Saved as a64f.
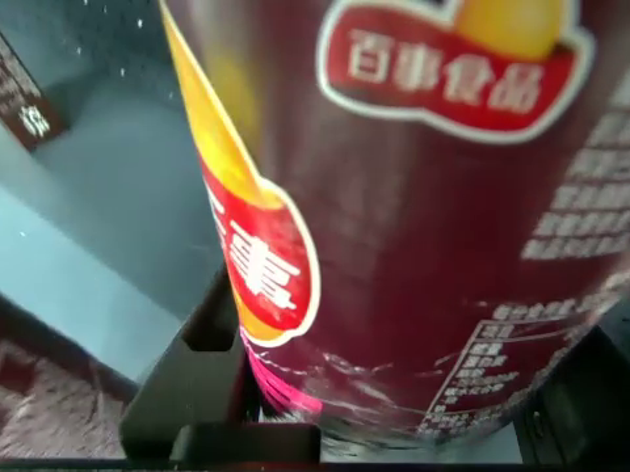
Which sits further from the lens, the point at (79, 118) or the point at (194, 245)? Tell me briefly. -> the point at (79, 118)
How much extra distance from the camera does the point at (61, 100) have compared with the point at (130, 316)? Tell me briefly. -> The gap is 151 millimetres.
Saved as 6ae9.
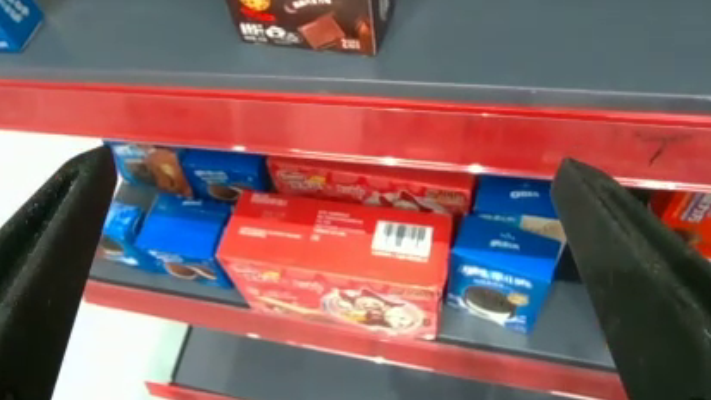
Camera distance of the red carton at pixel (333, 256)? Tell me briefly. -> 581 millimetres or so.
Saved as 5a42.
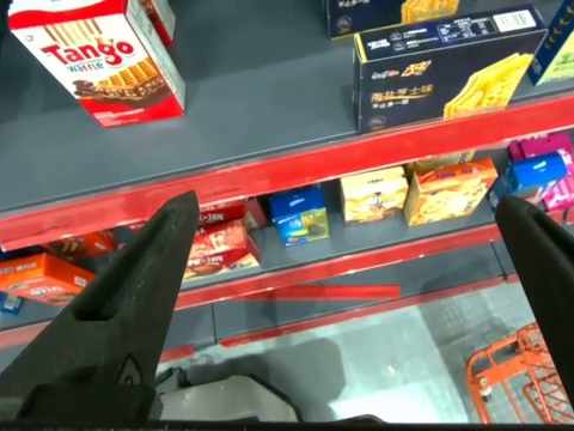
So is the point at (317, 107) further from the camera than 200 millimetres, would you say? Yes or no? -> yes
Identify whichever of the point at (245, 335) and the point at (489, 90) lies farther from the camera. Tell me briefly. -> The more distant is the point at (245, 335).
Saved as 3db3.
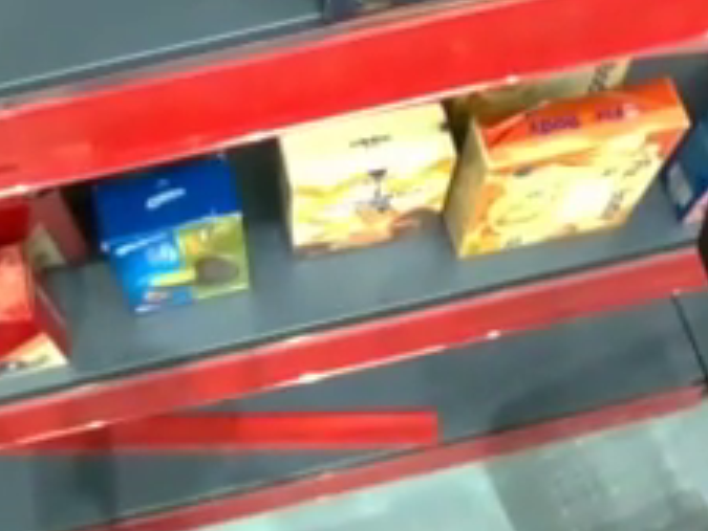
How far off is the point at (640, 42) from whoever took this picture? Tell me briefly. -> Looks like 446 millimetres.
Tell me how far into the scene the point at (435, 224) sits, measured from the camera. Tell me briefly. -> Around 813 millimetres.
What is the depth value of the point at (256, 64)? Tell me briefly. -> Depth: 403 millimetres.
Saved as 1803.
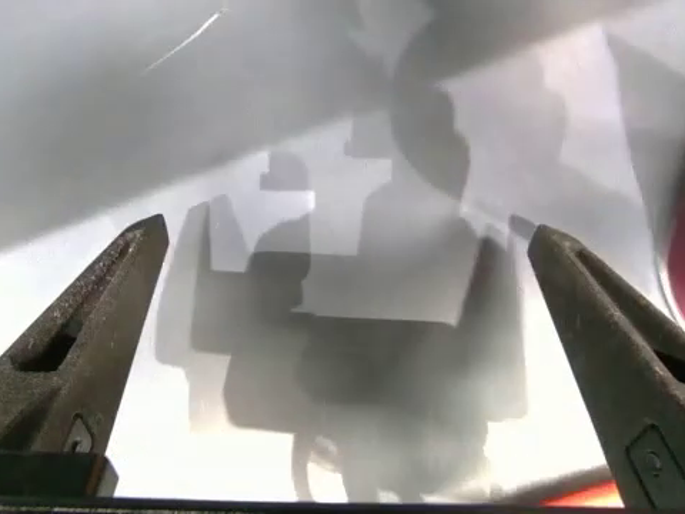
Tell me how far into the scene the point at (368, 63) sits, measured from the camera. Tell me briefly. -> The camera is 158 millimetres from the point at (368, 63).
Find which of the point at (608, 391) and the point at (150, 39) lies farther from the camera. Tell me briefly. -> Probably the point at (150, 39).
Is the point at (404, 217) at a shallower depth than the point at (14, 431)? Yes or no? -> no
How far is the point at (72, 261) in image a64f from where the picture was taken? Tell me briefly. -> Approximately 363 millimetres.
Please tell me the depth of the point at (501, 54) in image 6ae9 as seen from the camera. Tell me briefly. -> Roughly 323 millimetres from the viewpoint.
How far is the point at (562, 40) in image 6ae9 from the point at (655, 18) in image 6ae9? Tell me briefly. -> About 50 millimetres apart.
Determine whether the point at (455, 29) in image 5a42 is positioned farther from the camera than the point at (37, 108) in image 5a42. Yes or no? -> no
